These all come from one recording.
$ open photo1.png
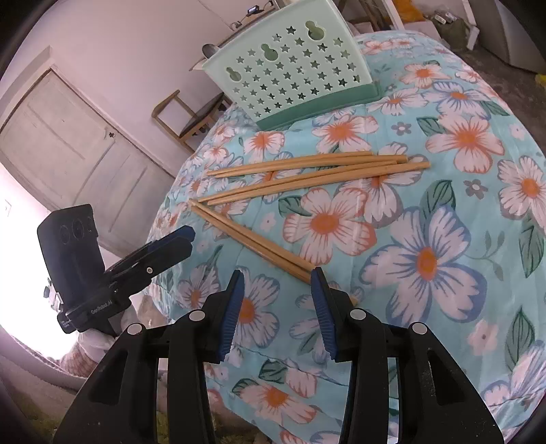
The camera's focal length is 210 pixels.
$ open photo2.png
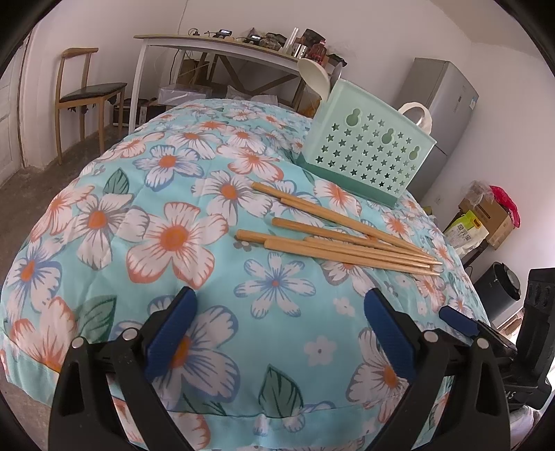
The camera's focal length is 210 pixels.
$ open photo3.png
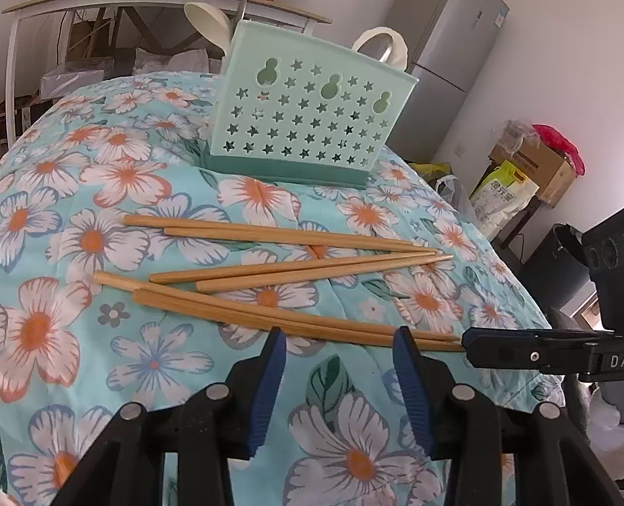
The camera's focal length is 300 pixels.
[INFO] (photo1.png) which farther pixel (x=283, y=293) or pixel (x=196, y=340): pixel (x=283, y=293)
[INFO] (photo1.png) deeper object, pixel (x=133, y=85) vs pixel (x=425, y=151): pixel (x=133, y=85)
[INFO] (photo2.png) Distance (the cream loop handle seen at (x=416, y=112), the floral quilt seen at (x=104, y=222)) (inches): 15.1
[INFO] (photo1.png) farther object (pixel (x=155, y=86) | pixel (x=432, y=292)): pixel (x=155, y=86)
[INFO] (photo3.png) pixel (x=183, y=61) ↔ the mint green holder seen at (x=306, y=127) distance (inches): 51.9
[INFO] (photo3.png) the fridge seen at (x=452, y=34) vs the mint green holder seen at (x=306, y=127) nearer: mint green holder
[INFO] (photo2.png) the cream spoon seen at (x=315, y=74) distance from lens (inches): 8.3
